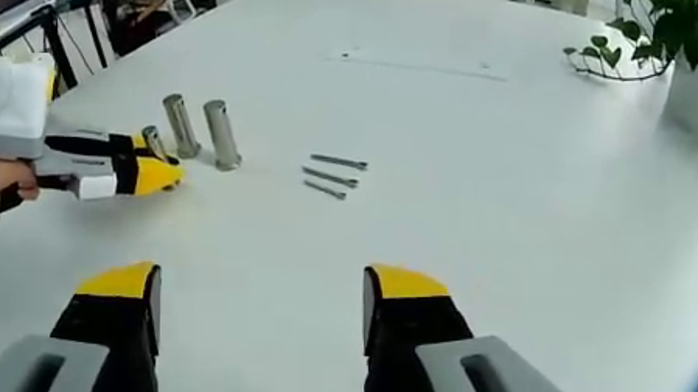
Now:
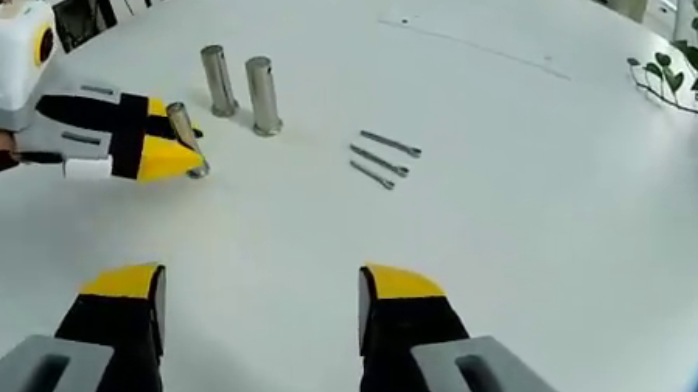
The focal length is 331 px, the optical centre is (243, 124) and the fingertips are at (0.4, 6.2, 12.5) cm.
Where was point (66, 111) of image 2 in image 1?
[69, 146]
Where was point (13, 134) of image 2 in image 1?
[30, 162]
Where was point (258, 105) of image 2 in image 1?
[218, 143]
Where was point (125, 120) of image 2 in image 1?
[118, 149]
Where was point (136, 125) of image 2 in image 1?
[127, 152]
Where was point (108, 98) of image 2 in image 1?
[99, 137]
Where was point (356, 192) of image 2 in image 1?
[313, 206]
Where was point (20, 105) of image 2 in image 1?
[39, 134]
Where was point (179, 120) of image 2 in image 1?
[158, 147]
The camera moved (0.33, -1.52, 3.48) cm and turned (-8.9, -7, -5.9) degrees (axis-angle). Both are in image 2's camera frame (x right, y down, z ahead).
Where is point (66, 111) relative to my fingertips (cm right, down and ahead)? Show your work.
Match in image 1: (69, 146)
Lens distortion: too large to triangulate
Estimated depth ≈ 21.4 cm
Right of the camera ≈ -12.8 cm
Down from the camera ≈ -1.0 cm
From the fingertips = (right, down, depth) - fingertips = (-12.8, -1.0, 21.4) - (0.4, 6.2, 12.5) = (-13.2, -7.2, 8.9) cm
Is that point where the fingertips would close? no
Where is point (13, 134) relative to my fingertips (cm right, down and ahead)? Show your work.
Match in image 1: (30, 162)
Lens distortion: too large to triangulate
Estimated depth ≈ 16.8 cm
Right of the camera ≈ -14.2 cm
Down from the camera ≈ 0.6 cm
From the fingertips = (right, down, depth) - fingertips = (-14.2, 0.6, 16.8) - (0.4, 6.2, 12.5) = (-14.6, -5.6, 4.3) cm
Is that point where the fingertips would close? no
